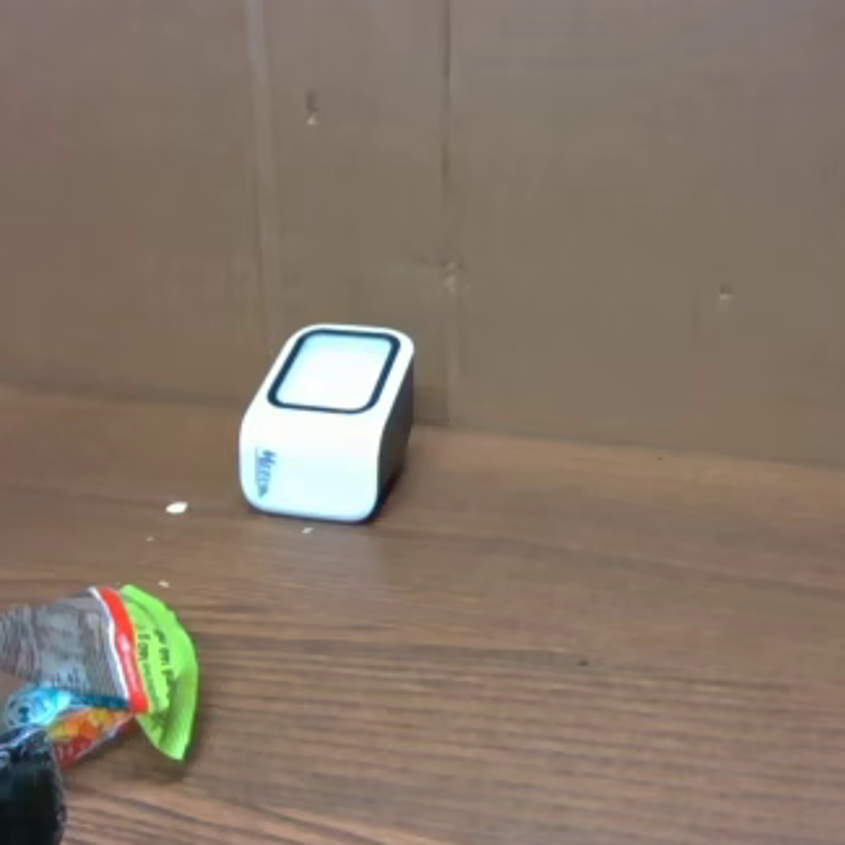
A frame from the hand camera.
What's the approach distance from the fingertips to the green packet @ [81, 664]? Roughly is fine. Approximately 20 centimeters.
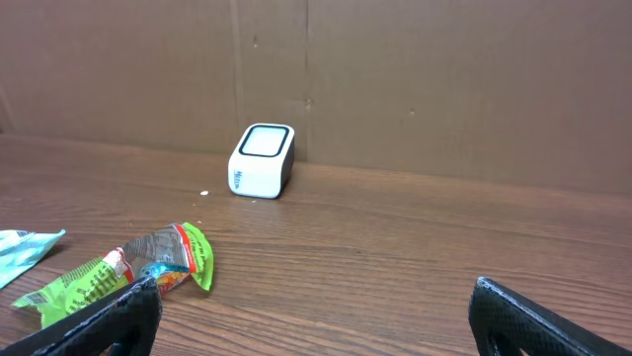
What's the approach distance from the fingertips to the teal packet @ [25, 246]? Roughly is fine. Approximately 23 centimeters.
